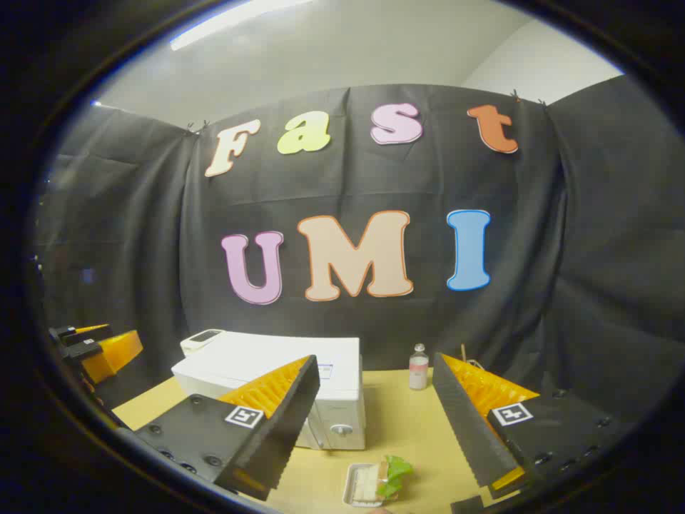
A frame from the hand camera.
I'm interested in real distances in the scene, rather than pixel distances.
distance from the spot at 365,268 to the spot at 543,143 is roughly 91.4 centimetres
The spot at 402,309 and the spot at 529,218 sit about 57.7 centimetres from each other.
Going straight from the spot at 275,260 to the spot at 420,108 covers 82.2 centimetres.
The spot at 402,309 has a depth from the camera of 70.6 centimetres.
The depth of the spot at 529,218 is 57.6 centimetres.
